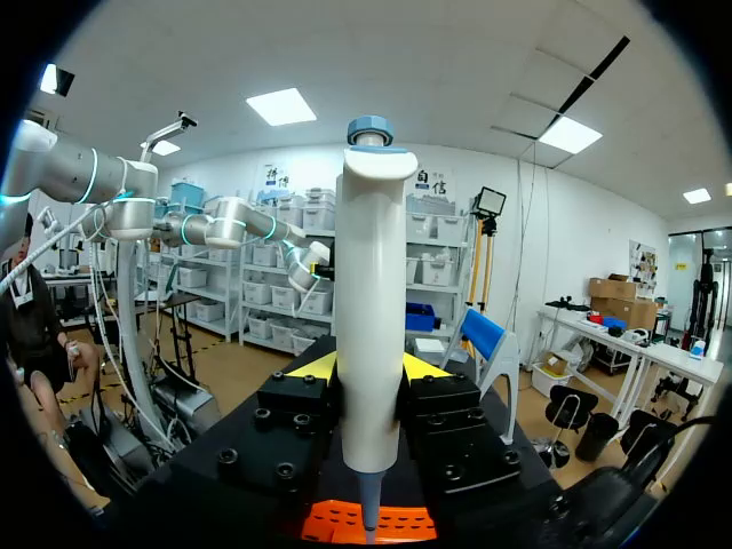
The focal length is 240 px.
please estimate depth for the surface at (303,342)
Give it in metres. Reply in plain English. From the lens, the surface at (303,342) is about 2.185 m away.
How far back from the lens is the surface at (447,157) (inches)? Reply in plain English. From the viewpoint of this photo, the surface at (447,157) is 103.8 in away.
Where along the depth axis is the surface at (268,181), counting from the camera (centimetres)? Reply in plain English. The depth of the surface at (268,181) is 294.7 cm.
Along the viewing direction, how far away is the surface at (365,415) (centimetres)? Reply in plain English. Seen from the camera, the surface at (365,415) lies at a depth of 7.8 cm.
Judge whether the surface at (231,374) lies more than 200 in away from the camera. No.
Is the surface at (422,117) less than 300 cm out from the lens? Yes.
